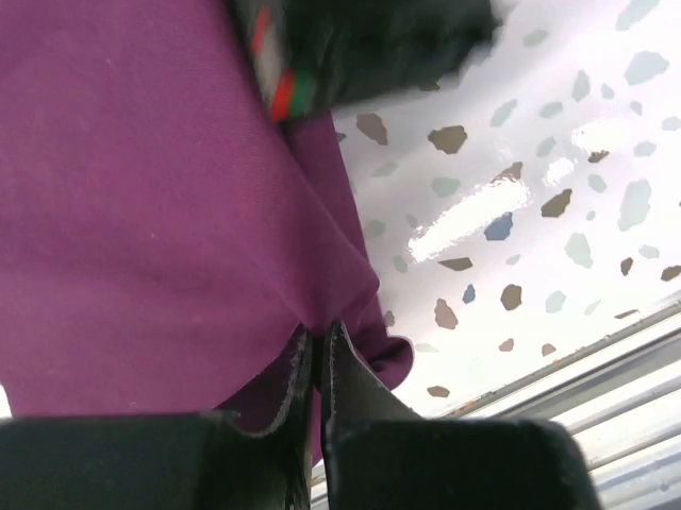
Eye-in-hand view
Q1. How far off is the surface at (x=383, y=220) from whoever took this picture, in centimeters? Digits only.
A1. 23.5

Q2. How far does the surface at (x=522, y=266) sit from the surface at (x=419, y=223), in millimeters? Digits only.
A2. 64

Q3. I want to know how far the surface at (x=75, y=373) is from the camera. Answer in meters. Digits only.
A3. 0.224

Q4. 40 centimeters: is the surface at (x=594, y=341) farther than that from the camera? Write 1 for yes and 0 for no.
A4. 0

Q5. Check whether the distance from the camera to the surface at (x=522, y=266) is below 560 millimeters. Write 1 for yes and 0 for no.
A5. 1

